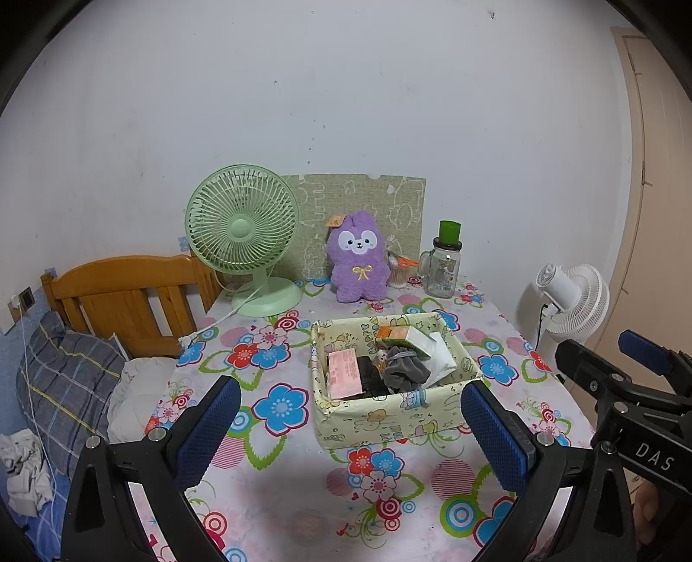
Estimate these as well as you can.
(1) In image coordinates where x increases rightward, what sign, positive or negative, does the horizontal displacement from the green desk fan at <244, 233> to the green cup at <450, 232> have?
Solution: positive
(2) If the green cup at <450, 232> and the pink packet at <344, 374> swapped places, which one would move leftward in the picture, the green cup at <450, 232> or the pink packet at <344, 374>?
Solution: the green cup
(3) If something were placed exactly halfway between the green desk fan at <244, 233> and the purple plush toy at <358, 263>, would it appear to the left of the green desk fan at <244, 233>?
Solution: no
